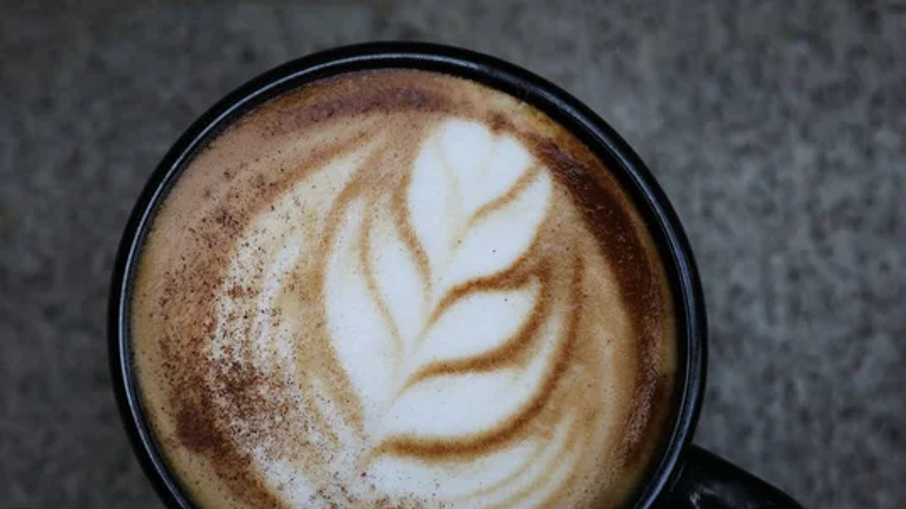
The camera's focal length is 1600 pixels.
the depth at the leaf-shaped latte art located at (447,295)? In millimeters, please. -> 256
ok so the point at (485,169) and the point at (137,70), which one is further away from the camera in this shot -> point at (137,70)
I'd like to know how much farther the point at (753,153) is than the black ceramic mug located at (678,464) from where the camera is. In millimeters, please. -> 67
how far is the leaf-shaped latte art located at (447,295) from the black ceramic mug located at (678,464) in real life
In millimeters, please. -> 46
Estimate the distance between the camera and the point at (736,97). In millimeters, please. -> 322
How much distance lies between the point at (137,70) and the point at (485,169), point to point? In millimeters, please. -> 95
